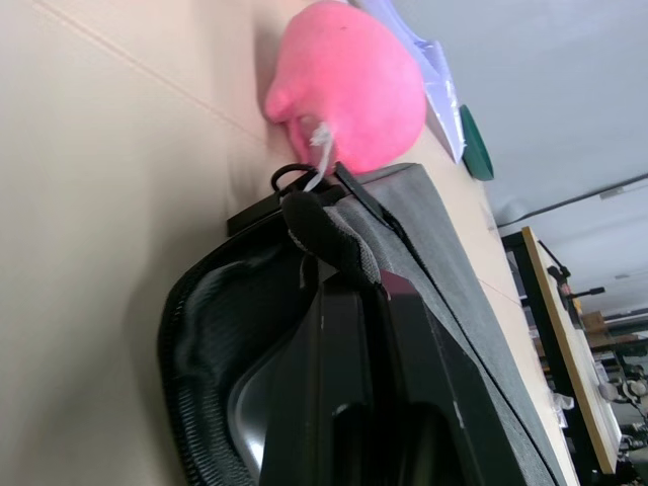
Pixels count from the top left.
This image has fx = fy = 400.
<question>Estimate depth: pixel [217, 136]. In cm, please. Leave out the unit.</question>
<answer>16.9</answer>
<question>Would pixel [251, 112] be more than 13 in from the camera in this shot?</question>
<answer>no</answer>
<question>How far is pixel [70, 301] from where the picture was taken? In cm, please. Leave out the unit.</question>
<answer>9.6</answer>
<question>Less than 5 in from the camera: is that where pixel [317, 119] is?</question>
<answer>no</answer>
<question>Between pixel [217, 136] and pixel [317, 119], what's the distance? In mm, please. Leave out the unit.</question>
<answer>50</answer>
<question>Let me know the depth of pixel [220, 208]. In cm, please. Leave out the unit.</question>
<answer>15.3</answer>
